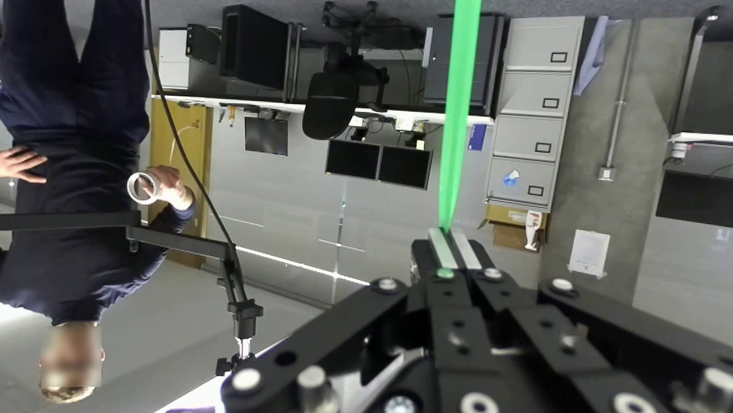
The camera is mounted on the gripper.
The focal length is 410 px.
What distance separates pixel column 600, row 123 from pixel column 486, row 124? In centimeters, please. approx 73.7 centimeters
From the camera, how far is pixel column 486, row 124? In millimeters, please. Approximately 2978 millimeters.
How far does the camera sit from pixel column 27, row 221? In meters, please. Depth: 0.660 meters.
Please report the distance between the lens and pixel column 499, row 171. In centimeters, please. Close to 293.6 centimeters.
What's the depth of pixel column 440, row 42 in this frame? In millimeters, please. Roughly 2973 millimeters.
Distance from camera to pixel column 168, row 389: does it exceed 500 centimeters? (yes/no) no
